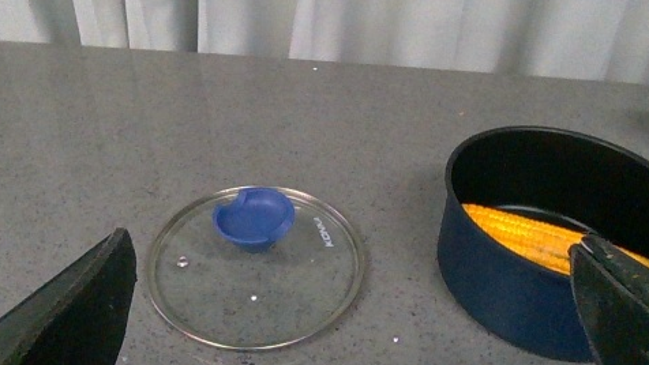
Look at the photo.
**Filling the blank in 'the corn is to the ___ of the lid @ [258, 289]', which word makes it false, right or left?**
left

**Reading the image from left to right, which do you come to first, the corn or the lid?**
the lid

